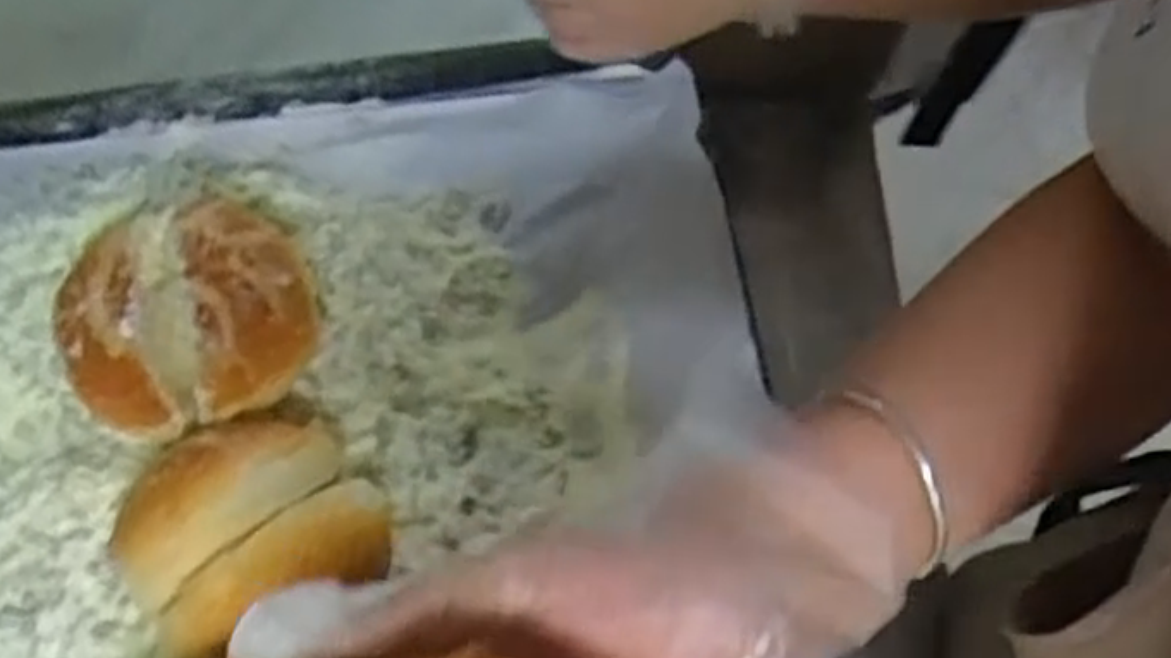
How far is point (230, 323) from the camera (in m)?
0.594
